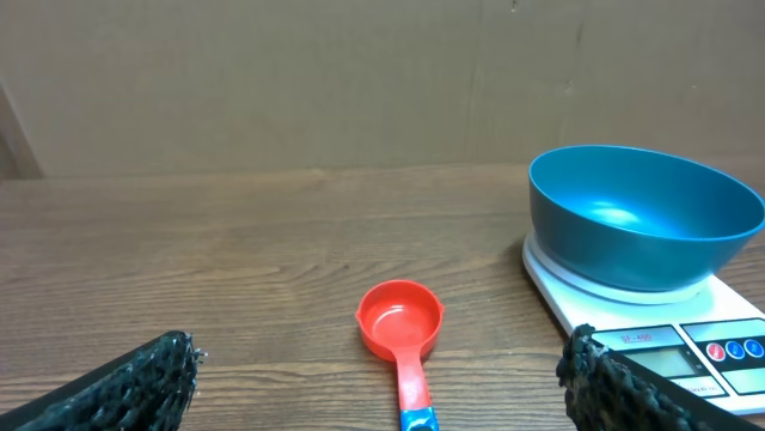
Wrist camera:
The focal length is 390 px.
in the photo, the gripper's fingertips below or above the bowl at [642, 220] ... Below
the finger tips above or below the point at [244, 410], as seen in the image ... Above
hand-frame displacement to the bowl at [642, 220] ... Right by 25 centimetres / down by 10 centimetres / forward by 27 centimetres
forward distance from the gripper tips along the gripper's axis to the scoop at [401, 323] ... 17 centimetres
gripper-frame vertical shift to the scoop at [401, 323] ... Down by 15 centimetres
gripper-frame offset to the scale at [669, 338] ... Right by 21 centimetres / down by 13 centimetres / forward by 14 centimetres
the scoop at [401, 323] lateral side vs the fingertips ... Right
